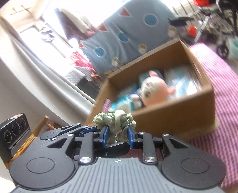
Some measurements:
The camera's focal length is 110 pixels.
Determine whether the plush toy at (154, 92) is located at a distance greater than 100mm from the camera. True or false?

True

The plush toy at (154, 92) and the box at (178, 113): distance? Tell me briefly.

About 126mm, straight-line.

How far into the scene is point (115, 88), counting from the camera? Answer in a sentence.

That's 552mm.

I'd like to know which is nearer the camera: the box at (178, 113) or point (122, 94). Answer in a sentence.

Pretty sure it's the box at (178, 113).

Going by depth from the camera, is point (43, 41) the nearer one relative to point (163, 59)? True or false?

False

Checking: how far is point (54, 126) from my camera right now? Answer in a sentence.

I'd say 1319mm.

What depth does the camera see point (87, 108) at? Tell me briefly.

About 1338mm from the camera.

